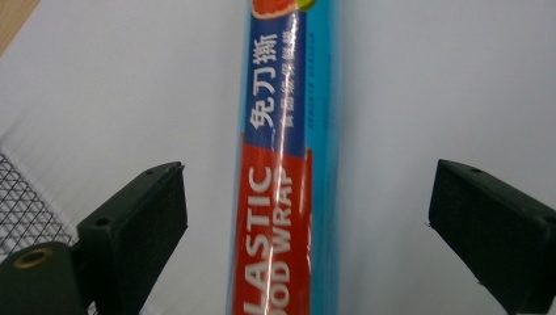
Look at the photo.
| camera-nearest of point (273, 78) and point (401, 126) | Point (273, 78). |
| roll position in the image | (289, 163) |
